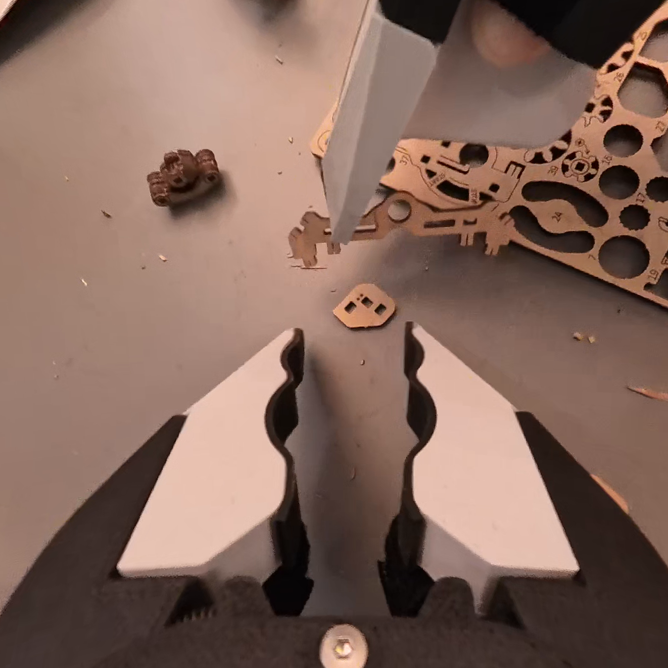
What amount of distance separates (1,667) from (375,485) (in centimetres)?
11.0

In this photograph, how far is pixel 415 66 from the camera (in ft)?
0.297

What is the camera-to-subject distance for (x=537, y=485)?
0.235 feet

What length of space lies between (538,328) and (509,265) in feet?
0.086

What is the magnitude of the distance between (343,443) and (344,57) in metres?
0.168

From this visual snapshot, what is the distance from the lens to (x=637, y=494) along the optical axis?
0.124 metres

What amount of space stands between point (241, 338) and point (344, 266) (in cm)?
5.2

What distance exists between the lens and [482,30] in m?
0.090

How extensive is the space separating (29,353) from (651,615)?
0.760 ft

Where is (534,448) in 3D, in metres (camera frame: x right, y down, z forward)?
(0.042, 0.024, 0.080)

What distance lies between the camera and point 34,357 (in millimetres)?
191

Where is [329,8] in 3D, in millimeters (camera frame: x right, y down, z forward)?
(-1, -146, 200)

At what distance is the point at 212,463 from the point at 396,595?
0.095m

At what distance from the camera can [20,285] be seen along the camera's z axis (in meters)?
0.203

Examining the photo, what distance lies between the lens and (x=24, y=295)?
0.659 ft

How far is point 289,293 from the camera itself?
170 mm

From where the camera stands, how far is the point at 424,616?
0.175 feet

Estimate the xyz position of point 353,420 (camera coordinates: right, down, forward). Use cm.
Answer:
(0.8, 3.4, 15.2)
